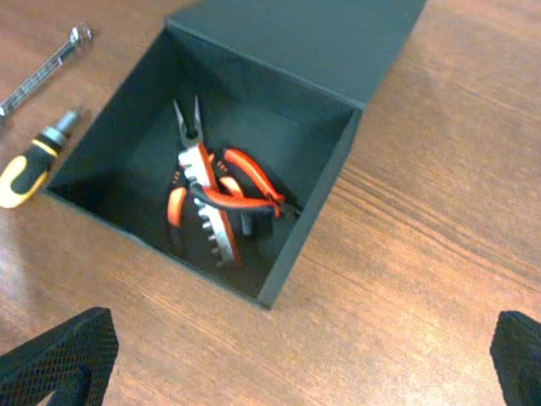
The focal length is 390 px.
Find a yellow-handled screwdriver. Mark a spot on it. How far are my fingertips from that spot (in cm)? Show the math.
Where the fingertips would meet: at (302, 331), depth ≈ 9.5 cm
Yellow-handled screwdriver: at (25, 172), depth ≈ 36.8 cm
Forward = object depth − fingertip depth = 36.8 − 9.5 = 27.3 cm
Right of the fingertips ≈ -26.2 cm
Down from the fingertips ≈ -4.9 cm
Straight-line distance = √(forward² + right² + down²) = √(27.3² + (-26.2)² + (-4.9)²) = 38.2 cm
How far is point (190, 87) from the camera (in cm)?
42.7
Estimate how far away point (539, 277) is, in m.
0.37
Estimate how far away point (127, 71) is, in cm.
43.5
